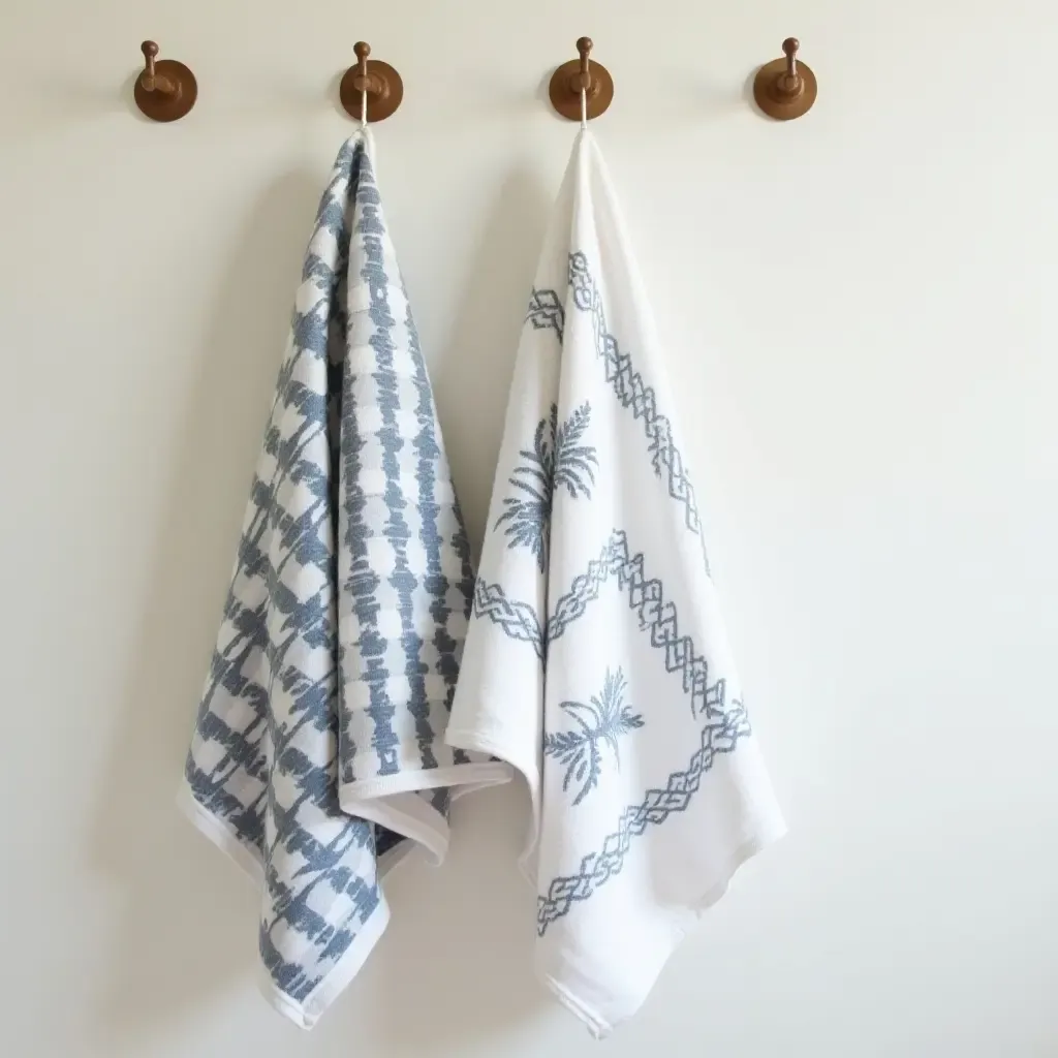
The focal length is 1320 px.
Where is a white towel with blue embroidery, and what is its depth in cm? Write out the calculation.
Location: (605, 633)
Edges: (580, 138), (636, 1008)
Size in the image = √((636 - 580)² + (1008 - 138)²) = 872 px
Actual size ≈ 64.0 cm
Distance from the camera = focal length · actual size / size in the image = 1320 · 64.0 / 872 = 96.9 cm
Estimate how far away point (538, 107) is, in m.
1.08
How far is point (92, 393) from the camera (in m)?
1.09
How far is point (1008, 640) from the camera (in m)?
1.05
